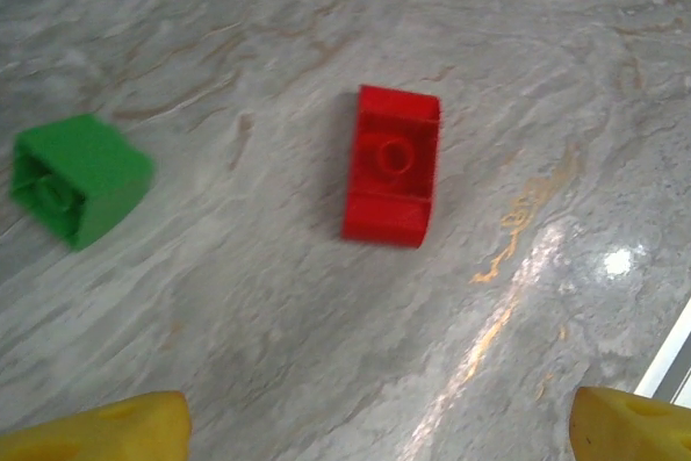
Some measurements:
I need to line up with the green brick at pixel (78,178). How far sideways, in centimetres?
Left by 9.6 centimetres
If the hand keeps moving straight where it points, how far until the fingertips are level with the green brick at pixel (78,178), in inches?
2.8 inches
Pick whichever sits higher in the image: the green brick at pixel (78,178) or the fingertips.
The green brick at pixel (78,178)
